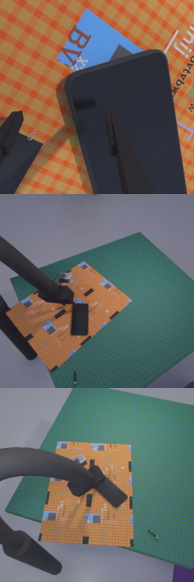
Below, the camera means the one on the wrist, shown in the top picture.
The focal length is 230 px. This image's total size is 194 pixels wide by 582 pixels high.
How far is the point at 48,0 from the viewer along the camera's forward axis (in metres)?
0.126

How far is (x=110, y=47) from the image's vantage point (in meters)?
0.144

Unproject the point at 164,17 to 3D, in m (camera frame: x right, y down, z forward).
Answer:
(0.044, -0.053, 0.153)

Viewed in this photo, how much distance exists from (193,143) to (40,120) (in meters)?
0.122

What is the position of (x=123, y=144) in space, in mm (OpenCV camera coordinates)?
(11, 20, 99)

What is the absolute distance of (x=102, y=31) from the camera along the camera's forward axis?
14.1cm

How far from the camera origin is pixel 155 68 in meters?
0.149

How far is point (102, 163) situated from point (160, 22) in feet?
0.332

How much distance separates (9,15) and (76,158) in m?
0.097

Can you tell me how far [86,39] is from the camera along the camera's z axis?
138mm

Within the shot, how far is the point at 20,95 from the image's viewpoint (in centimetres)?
13.1

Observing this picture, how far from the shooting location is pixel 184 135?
17.9cm

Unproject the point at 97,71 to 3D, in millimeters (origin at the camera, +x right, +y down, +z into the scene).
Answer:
(0, -15, 136)

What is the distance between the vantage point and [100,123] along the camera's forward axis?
143mm

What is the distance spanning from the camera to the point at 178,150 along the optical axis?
16.9cm
